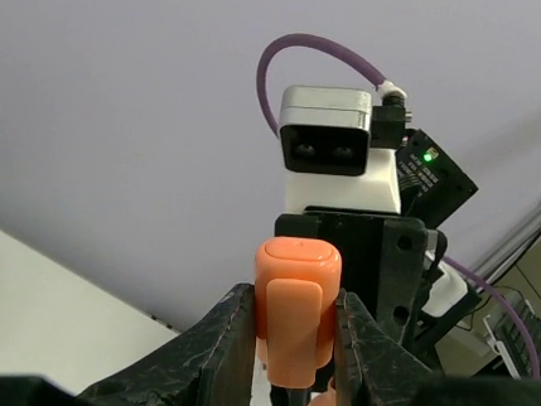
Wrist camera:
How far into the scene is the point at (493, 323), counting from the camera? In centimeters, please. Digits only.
73.2
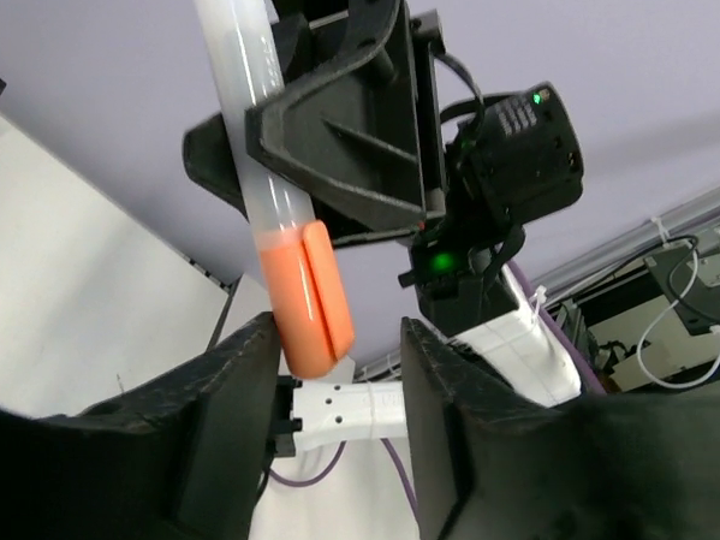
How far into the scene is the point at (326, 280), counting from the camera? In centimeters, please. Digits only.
13.3
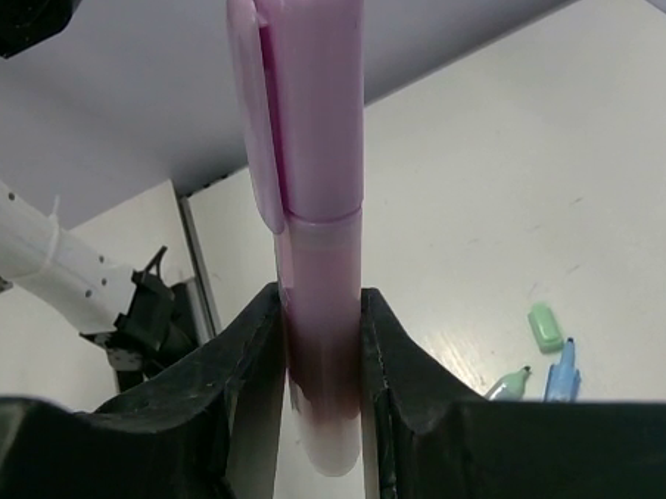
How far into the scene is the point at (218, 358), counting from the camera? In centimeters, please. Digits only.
9.6
